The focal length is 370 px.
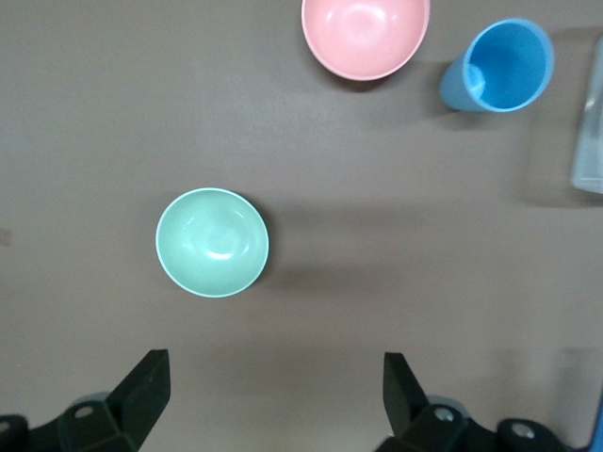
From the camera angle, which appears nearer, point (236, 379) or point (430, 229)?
point (430, 229)

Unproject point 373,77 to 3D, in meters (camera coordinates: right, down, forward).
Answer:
(0.075, -0.161, 0.391)

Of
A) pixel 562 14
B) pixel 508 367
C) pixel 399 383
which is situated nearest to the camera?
pixel 399 383

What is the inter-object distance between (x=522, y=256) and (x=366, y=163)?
246 millimetres

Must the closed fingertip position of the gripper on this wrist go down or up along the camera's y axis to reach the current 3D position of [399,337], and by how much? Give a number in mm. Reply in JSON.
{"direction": "down", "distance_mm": 95}

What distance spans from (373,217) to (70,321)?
447mm

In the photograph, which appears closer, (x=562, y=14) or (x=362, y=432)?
(x=562, y=14)

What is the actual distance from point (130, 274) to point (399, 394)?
0.46 metres

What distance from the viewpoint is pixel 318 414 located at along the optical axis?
1.756 ft

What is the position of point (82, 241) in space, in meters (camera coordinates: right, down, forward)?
(-0.298, 0.019, 0.487)

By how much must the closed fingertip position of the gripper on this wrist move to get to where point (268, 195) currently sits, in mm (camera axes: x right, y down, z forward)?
(-34, -101, 311)

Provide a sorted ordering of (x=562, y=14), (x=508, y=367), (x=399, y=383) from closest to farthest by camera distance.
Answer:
(x=399, y=383), (x=562, y=14), (x=508, y=367)

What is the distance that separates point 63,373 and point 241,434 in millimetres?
276

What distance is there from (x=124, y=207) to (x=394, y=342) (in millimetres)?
410

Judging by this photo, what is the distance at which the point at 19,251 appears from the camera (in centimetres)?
49.1

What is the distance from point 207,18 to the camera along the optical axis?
43.2 centimetres

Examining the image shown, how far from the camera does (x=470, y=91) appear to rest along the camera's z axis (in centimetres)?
35.4

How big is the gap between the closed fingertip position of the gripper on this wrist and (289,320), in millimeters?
351

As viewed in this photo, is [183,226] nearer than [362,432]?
Yes

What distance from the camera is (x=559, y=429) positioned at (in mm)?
536

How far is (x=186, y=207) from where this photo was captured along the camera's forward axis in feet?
1.47

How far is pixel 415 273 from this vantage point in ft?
1.61

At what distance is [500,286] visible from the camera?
494mm

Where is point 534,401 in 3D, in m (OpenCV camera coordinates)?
(0.337, 0.255, 0.527)

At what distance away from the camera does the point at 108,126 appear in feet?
1.50

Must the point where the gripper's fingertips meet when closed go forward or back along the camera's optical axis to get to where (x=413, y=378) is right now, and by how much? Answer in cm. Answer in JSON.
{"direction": "back", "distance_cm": 3.7}

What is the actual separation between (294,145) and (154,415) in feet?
1.22
